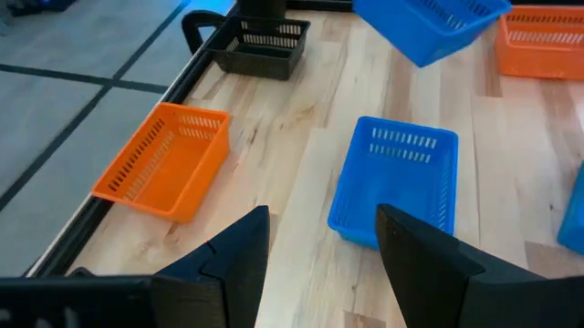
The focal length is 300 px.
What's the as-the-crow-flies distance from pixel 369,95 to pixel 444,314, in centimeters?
About 43.2 centimeters.
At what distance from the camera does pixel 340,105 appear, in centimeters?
45.7 centimeters or so.
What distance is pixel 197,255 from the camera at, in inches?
Roughly 2.7 inches from the viewpoint.
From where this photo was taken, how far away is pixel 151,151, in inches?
Somewhere near 15.9 inches.
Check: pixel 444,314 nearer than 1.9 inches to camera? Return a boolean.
False
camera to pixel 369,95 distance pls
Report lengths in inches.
Estimated at 18.3 inches.
